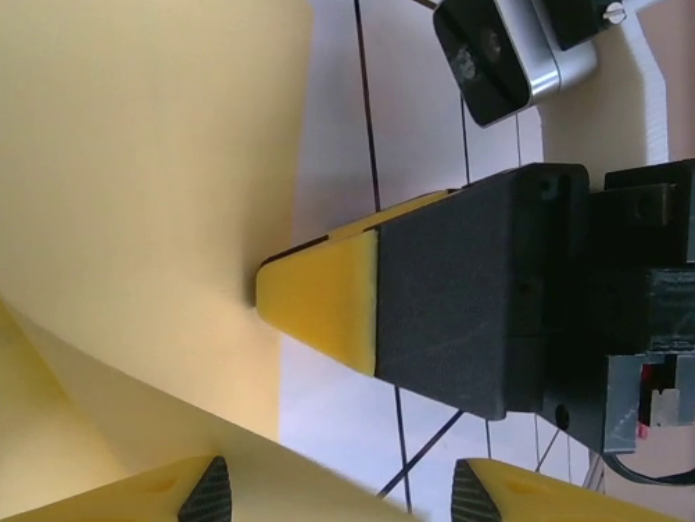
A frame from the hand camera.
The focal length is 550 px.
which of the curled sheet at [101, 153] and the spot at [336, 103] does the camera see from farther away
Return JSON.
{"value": "spot at [336, 103]"}

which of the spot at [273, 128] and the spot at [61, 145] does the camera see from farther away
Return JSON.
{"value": "spot at [273, 128]"}

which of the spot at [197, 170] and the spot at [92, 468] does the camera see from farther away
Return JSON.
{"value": "spot at [197, 170]"}

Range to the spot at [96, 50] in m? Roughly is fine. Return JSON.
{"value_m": 0.12}

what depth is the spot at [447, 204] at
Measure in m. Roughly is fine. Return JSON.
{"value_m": 0.12}

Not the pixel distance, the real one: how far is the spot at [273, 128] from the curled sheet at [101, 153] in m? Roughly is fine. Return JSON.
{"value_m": 0.06}

